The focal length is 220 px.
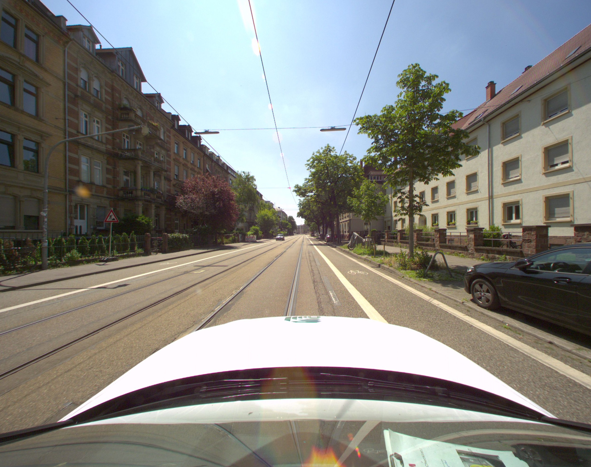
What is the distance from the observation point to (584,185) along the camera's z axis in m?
11.6

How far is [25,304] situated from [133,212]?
20.6 meters

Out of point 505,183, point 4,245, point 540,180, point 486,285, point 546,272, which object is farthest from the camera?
point 505,183

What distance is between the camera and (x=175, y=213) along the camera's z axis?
24.5 m

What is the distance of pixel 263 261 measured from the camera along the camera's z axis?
1245 cm

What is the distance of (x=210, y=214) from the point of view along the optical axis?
26859mm

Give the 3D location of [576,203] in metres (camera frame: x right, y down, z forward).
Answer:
(14.92, -1.55, 11.90)

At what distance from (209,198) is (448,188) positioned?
26.6m

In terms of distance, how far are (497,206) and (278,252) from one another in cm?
1724

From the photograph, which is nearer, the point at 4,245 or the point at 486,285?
the point at 486,285

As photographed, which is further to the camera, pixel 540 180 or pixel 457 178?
pixel 457 178

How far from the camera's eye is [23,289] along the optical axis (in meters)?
6.55

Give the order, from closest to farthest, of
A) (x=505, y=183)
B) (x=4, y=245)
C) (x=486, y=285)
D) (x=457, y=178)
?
(x=486, y=285), (x=4, y=245), (x=505, y=183), (x=457, y=178)

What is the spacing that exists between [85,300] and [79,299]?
130 millimetres

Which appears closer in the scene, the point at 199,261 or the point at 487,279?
the point at 487,279

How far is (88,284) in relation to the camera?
7.07 m

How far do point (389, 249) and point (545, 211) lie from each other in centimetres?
929

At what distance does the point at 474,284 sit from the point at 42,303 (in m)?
9.68

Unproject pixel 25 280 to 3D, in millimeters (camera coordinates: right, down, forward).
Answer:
(-9328, 1633, 7532)

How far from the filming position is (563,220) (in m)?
12.5

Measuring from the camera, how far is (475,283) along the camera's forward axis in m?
4.79

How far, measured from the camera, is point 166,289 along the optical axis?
20.2 ft

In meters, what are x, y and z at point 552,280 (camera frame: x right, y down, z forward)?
(3.76, 0.70, 3.28)
